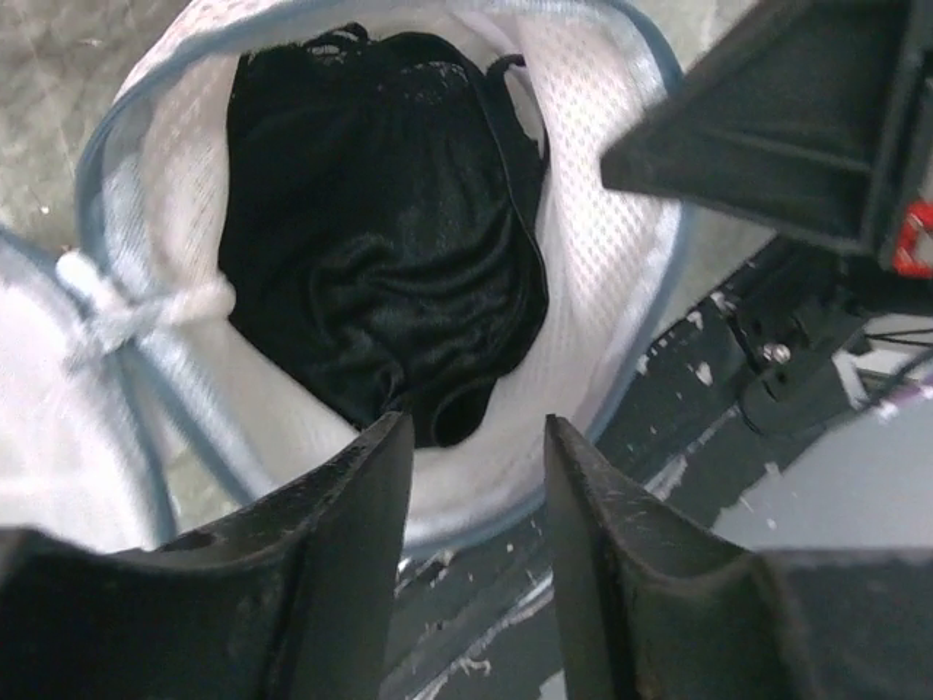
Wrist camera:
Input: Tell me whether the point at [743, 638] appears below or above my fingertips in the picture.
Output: The point at [743, 638] appears below the fingertips in the picture.
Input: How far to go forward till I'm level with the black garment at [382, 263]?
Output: 10.4 cm more.
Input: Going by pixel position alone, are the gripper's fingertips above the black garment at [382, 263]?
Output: Nope.
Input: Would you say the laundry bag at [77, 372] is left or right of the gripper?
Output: Confirmed: left.
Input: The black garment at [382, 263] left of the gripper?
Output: Yep
